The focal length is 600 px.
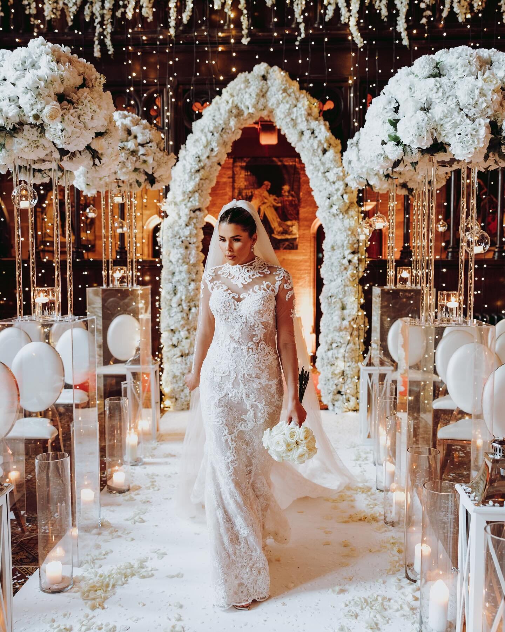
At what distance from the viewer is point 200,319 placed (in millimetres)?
3646

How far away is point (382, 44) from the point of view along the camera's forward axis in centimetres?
785

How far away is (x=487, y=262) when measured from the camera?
852 cm

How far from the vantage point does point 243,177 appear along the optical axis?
1182 centimetres

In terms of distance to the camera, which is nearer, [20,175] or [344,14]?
[20,175]

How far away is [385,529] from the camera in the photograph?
4234 millimetres

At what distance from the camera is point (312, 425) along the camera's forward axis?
4926 millimetres

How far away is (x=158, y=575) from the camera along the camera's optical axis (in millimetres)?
3570

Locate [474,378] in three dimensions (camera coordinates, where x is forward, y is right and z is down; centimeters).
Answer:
(357, 132, 37)

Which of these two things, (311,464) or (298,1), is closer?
(311,464)

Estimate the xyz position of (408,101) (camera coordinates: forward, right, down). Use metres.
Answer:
(3.68, 0.96, -1.31)

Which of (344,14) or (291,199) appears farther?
(291,199)

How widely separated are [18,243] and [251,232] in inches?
83.3

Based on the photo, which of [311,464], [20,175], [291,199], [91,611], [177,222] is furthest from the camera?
[291,199]

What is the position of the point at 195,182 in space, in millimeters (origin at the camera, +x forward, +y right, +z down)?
(7520, -720, -1672)

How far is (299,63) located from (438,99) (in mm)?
4765

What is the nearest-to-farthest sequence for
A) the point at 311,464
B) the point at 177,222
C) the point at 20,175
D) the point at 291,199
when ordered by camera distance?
the point at 20,175
the point at 311,464
the point at 177,222
the point at 291,199

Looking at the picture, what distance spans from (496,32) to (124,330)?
609 centimetres

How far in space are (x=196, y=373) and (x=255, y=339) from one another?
45 cm

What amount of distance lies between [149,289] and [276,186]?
20.9 ft

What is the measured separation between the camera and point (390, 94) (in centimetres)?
397

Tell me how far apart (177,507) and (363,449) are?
246cm

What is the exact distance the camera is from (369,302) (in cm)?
833
